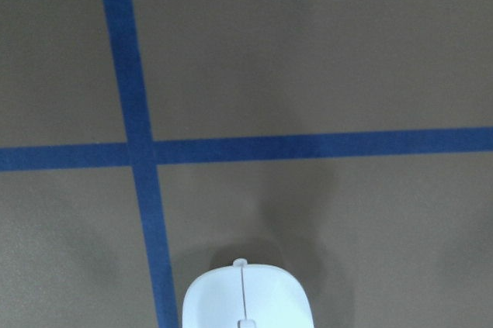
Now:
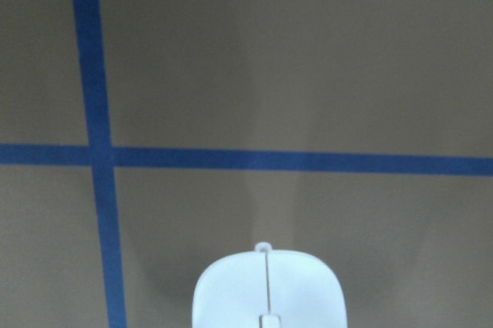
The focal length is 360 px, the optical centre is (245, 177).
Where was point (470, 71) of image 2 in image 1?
out of view
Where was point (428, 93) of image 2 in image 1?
out of view
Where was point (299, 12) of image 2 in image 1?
out of view
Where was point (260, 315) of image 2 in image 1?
moved
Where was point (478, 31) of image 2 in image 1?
out of view
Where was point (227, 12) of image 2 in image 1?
out of view
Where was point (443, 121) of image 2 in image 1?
out of view
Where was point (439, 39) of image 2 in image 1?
out of view
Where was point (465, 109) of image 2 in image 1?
out of view
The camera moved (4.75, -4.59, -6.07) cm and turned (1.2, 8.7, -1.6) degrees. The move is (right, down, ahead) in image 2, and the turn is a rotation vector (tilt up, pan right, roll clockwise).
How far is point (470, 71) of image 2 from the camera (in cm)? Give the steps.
Match in image 1: out of view, so can't triangulate
Depth ~ 18.3 cm
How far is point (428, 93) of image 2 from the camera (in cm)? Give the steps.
Match in image 1: out of view, so can't triangulate
Depth ~ 18.4 cm
